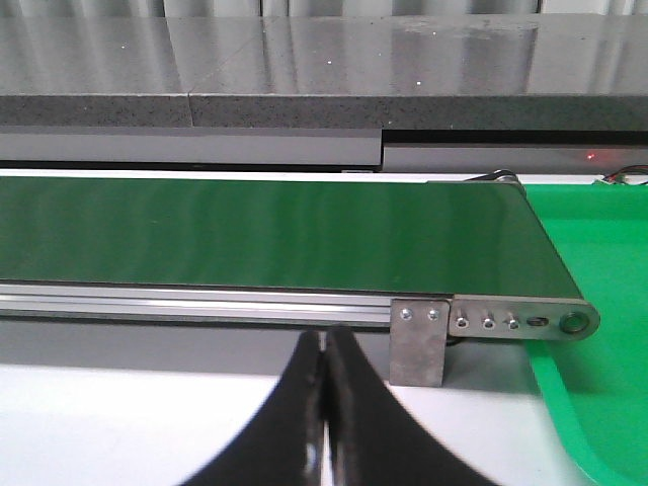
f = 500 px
Along the tool axis, the green tray at (592,380) sits beyond the tool tip by 16.9 centimetres.
Centering the claw on the green tray at (592,380) means moving it 16.8 centimetres right and 12.9 centimetres down.
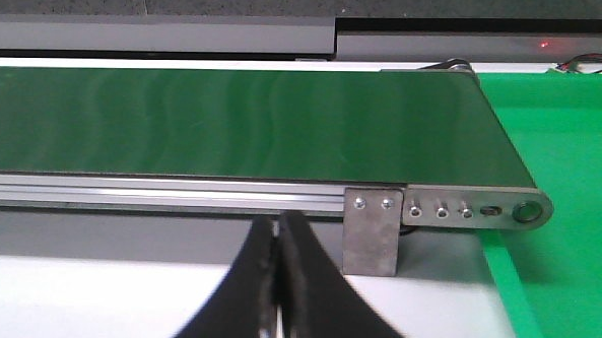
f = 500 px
Along the tool axis, the green tray at (546,269) sits beyond the tool tip by 16.8 centimetres.
Centering the claw on the green tray at (546,269) means moving it 16.8 centimetres right and 13.2 centimetres down.
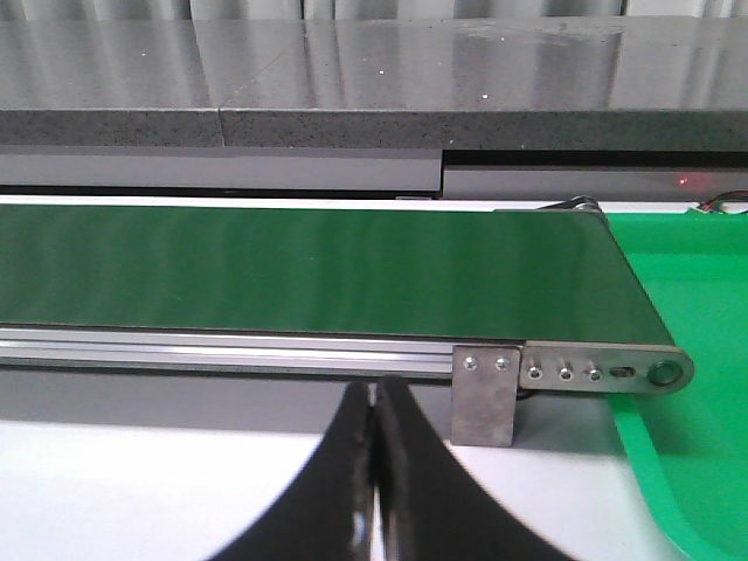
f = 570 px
Along the tool axis, the green tray at (684,437) sits beyond the tool tip by 16.9 centimetres.
Centering the claw on the green tray at (684,437) means moving it 16.8 centimetres right and 12.9 centimetres down.
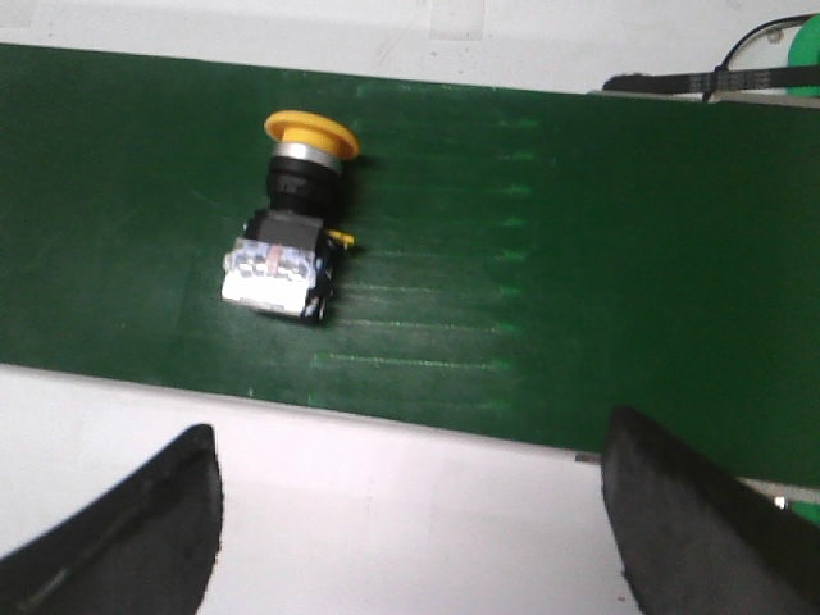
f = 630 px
Along the tool axis, the green conveyor belt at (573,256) sits beyond the tool tip by 15.1 centimetres.
